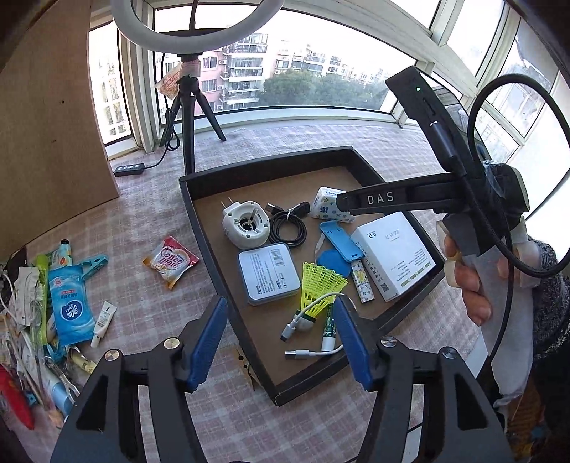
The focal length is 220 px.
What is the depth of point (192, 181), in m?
0.287
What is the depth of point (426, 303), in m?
0.302
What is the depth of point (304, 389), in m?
0.175
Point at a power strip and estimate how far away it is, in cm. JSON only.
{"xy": [129, 168], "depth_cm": 31.7}
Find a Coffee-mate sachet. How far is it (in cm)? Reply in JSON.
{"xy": [170, 259], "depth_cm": 26.0}
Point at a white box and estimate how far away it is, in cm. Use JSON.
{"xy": [392, 256], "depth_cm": 28.8}
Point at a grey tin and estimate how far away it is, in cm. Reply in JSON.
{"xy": [269, 272], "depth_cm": 25.4}
